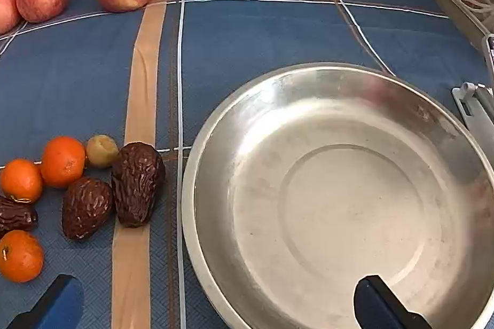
Measure the wrinkled date at pixel (139,168) for me, longest side. Answer: 52 millimeters
Quick check: width of the wrinkled date at pixel (139,168)? Answer: 33 millimeters
Tell me: the steel bowl or the orange at pixel (17,250), which is nearer the camera? Answer: the orange
